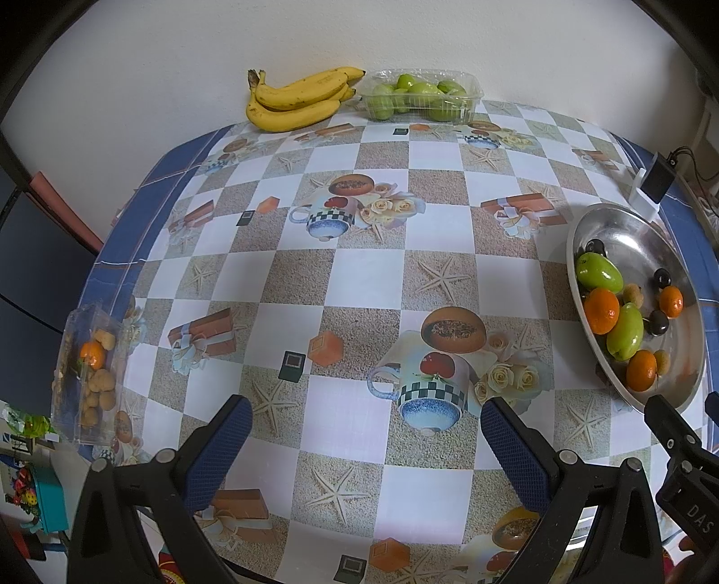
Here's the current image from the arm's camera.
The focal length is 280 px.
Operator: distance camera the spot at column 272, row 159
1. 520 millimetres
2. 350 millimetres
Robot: 2. 350 millimetres
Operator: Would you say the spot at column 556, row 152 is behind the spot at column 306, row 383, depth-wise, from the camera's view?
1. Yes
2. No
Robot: 1. Yes
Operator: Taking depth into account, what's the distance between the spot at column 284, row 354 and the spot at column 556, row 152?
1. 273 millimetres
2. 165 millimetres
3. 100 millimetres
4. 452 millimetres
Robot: 4. 452 millimetres
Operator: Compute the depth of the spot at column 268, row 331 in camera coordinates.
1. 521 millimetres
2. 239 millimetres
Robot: 2. 239 millimetres
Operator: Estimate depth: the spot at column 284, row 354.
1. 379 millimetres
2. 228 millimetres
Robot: 2. 228 millimetres
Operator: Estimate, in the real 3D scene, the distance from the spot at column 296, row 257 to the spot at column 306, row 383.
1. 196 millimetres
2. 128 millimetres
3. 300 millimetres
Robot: 2. 128 millimetres
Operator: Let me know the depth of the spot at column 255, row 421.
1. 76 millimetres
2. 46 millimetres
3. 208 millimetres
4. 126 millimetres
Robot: 3. 208 millimetres
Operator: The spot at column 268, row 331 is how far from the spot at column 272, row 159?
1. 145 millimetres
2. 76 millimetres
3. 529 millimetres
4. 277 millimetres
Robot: 4. 277 millimetres
